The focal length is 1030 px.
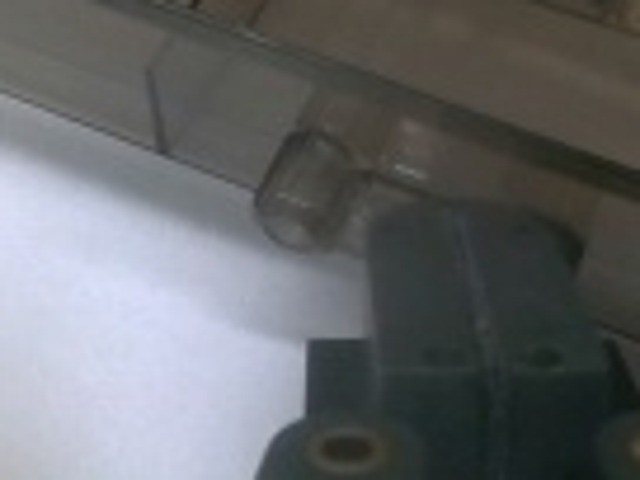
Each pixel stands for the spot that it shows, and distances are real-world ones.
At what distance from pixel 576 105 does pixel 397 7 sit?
1.14 inches

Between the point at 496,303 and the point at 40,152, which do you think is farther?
the point at 40,152

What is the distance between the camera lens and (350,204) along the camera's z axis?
97 millimetres

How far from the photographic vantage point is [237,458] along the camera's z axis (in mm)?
117

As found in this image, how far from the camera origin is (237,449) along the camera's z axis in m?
0.12

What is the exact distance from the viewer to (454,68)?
13.0 cm

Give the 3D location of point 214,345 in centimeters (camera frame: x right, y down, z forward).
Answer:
(-1.3, 1.3, 12.4)

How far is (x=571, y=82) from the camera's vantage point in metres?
0.13

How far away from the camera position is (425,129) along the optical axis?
0.09m

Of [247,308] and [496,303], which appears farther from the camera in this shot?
[247,308]

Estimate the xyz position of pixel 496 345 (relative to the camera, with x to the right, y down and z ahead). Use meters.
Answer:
(0.013, 0.008, 0.074)

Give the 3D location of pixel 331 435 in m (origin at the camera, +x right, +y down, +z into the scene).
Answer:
(0.001, 0.013, 0.070)

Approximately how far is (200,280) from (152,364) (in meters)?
0.01

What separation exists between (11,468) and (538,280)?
66 millimetres

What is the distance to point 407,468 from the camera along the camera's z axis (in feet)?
0.21

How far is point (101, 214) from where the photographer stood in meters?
0.13

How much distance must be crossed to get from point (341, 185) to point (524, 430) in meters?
0.03

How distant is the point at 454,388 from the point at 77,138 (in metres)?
0.08

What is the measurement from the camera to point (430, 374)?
0.07m

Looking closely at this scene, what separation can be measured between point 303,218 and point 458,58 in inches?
1.71
